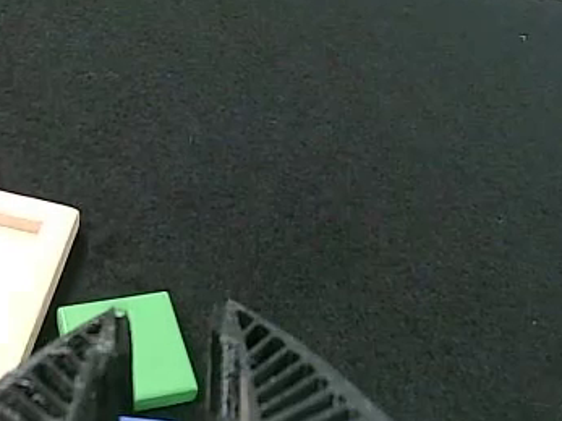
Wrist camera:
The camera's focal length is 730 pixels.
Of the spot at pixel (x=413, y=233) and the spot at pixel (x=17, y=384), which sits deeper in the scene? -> the spot at pixel (x=413, y=233)
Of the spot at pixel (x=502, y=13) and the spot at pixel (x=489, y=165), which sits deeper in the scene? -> the spot at pixel (x=502, y=13)
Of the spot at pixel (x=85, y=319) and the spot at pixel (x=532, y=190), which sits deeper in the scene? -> the spot at pixel (x=532, y=190)
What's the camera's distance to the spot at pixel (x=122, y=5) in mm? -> 332 millimetres
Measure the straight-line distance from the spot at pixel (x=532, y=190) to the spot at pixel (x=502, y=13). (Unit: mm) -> 127 millimetres
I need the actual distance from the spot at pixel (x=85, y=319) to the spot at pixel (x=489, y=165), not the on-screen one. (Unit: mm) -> 181 millimetres
